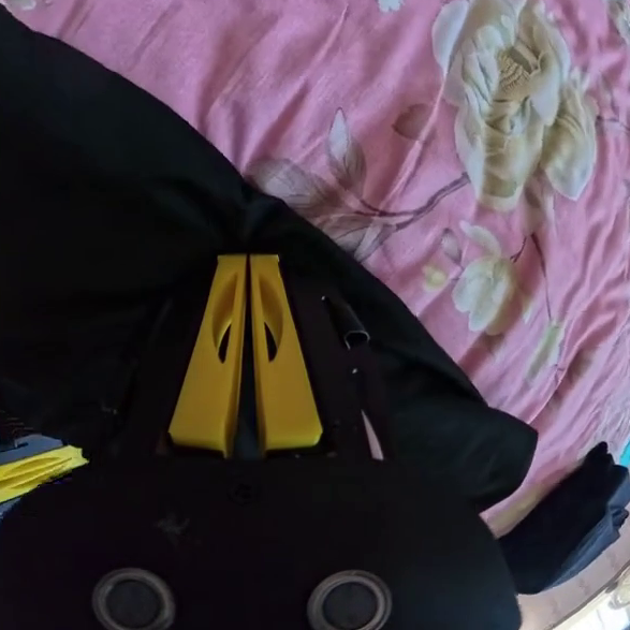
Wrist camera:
How far off is point <454, 208> from whoever took this picture?
a. 29.8 cm b. 6.8 cm c. 3.3 cm d. 14.2 cm
Answer: d.
Would you say point <428, 205> sits under 20 cm away from the camera?
a. Yes b. No
Answer: a.
How far back from the lens is point <425, 321>?
a. 10.1 cm b. 15.6 cm
Answer: b.
Compared to point <295, 407>, how much farther from the lens is point <387, 127>?
a. 10.8 cm b. 22.0 cm c. 2.6 cm d. 5.3 cm
Answer: d.
what is distance of point <309, 380> to the camera
a. 3.9 cm b. 5.5 cm c. 7.7 cm d. 10.9 cm
Answer: c.
